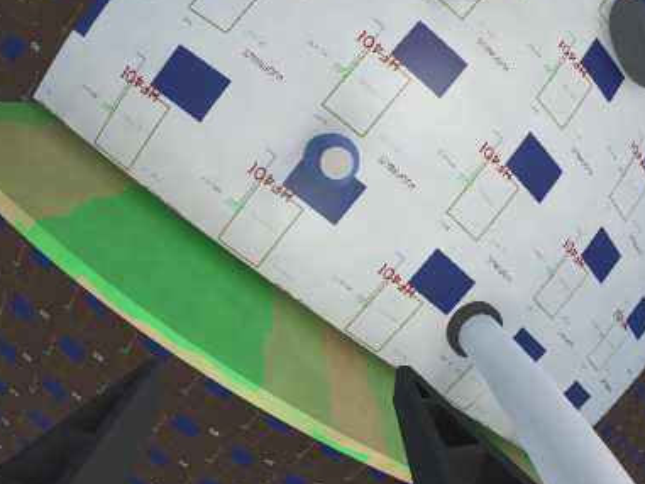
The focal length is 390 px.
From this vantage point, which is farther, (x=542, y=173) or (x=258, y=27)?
(x=542, y=173)

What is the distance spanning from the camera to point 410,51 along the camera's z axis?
454 mm

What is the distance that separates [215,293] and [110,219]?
0.469 feet

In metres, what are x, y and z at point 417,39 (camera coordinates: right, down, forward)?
(0.123, -0.260, 0.450)

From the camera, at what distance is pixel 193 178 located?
47.9cm

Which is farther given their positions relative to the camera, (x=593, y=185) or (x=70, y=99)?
(x=593, y=185)

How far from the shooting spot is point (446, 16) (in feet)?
1.45

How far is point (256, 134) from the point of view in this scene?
471 mm

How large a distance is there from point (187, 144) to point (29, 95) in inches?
50.41

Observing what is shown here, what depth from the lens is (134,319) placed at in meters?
0.30

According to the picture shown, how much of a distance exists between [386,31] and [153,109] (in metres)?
0.31

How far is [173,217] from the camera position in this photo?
1.674 ft

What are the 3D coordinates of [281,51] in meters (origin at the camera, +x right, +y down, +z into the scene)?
(-0.049, -0.236, 0.445)

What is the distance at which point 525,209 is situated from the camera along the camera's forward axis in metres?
0.52

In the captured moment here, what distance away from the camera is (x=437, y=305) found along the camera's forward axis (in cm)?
55.1

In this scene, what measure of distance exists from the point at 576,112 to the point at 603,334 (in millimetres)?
414
